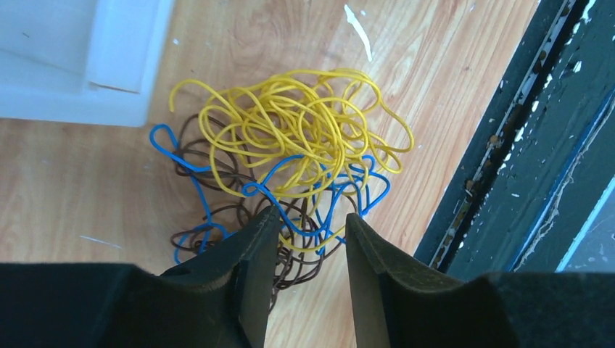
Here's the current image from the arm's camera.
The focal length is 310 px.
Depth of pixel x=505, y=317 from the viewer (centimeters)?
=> Close to 3.2 cm.
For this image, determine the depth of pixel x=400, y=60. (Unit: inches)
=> Its depth is about 7.7 in.
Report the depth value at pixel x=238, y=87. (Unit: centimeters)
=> I'd say 17.4 cm.
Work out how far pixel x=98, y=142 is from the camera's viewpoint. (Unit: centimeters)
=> Looks like 16.6 cm.
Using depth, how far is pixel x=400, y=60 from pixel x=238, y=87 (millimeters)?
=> I get 101 mm.
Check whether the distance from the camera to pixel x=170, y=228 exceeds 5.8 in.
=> yes
